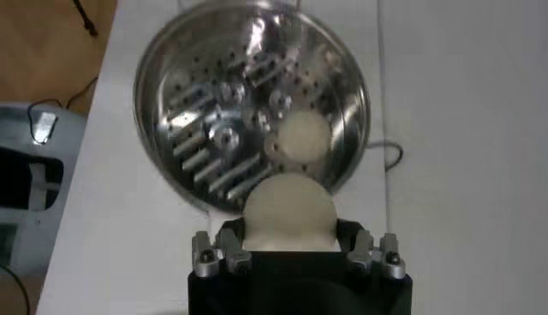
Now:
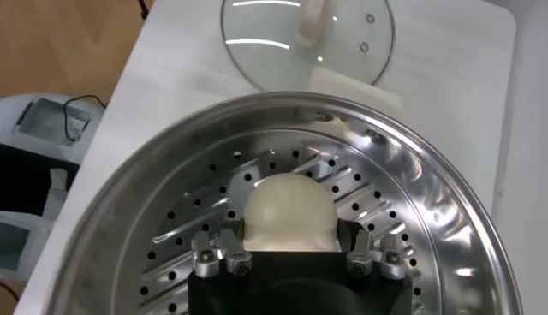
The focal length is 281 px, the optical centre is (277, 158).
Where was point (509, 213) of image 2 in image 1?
[391, 93]
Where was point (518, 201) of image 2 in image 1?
[394, 84]
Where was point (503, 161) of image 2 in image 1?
[384, 65]
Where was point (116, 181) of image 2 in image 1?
[153, 44]
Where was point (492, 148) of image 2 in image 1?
[377, 58]
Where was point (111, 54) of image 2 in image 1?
[59, 65]
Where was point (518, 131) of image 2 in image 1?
[388, 43]
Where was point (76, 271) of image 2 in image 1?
[141, 91]
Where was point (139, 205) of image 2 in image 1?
[159, 78]
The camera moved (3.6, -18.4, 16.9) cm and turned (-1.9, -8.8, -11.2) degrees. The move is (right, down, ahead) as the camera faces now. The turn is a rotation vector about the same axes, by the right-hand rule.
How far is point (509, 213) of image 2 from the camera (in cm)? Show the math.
Match in image 1: (391, 93)
Lens distortion: small
With the camera's turn undone = (391, 93) rotated by (1.9, 8.8, 11.2) degrees = (459, 107)
Parallax in y = 107 - 213 = -106 px
Pixels from centre = 107 - 158 = -51 px
Depth = (focal length × move down - pixels from centre × move ahead) / parallax = (281 × (-18.4) - (-51) × 16.9) / (-106) = (-5170.4 - (-861.9)) / (-106) = -4308.5 / (-106) = 40.6 cm
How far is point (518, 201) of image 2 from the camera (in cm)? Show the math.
Match in image 1: (394, 84)
Lens distortion: small
With the camera's turn undone = (394, 84) rotated by (1.9, 8.8, 11.2) degrees = (464, 98)
Parallax in y = 98 - 201 = -103 px
Pixels from centre = 98 - 158 = -60 px
Depth = (focal length × move down - pixels from centre × move ahead) / parallax = (281 × (-18.4) - (-60) × 16.9) / (-103) = (-5170.4 - (-1014)) / (-103) = -4156.4 / (-103) = 40.4 cm
